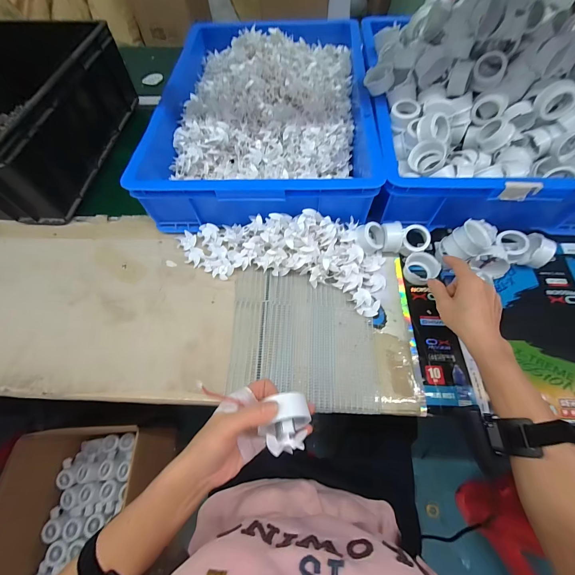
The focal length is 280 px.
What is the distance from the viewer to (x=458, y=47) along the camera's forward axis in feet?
1.526

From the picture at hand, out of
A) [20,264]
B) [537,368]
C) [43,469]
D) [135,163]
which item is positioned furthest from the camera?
[43,469]

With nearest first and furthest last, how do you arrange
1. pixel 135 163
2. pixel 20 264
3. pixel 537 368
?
pixel 537 368, pixel 135 163, pixel 20 264

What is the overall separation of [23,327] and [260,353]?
394 mm

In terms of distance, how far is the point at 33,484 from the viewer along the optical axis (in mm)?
761

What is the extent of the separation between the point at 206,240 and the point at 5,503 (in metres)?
0.857

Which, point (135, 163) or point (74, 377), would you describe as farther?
point (135, 163)

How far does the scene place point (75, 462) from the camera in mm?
898

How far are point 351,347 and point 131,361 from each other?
0.338 meters

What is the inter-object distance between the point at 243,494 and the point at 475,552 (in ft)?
2.805

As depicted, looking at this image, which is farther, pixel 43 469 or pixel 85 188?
pixel 43 469

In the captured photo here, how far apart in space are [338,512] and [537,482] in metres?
0.242

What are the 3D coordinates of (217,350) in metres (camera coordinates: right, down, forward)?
(-0.109, 0.098, 0.428)

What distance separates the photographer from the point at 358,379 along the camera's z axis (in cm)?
40.0

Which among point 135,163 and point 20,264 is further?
point 20,264

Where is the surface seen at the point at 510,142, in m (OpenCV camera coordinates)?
(0.384, -0.250, 0.476)

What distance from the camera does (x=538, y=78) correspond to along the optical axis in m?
0.469

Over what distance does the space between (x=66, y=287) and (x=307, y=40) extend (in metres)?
0.760

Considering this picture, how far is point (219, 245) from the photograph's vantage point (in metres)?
0.515

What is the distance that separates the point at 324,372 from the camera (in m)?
0.404

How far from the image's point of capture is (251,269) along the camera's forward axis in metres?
0.495

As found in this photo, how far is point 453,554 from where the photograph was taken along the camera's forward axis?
0.843 meters

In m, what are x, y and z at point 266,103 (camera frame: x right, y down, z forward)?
(-0.048, -0.411, 0.616)
